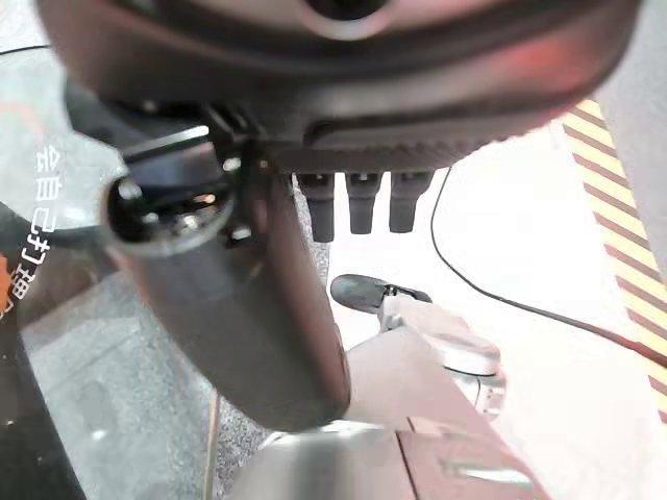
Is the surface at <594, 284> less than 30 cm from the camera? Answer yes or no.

No

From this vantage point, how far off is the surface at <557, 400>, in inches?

22.1

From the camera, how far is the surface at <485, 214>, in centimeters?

63.0

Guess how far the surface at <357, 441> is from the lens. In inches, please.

4.9

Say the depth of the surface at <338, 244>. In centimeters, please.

64.1

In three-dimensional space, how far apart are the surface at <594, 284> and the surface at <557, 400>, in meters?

0.226

